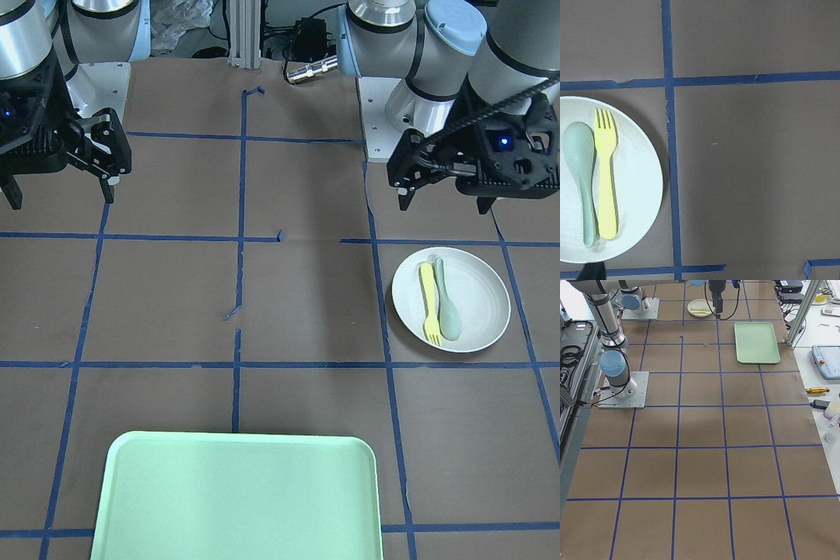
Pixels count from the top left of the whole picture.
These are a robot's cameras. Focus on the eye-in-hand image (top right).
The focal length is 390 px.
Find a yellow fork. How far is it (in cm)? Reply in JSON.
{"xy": [606, 177], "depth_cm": 45.9}
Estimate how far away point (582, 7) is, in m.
0.420
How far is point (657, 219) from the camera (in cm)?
48.8
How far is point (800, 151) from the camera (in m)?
0.468
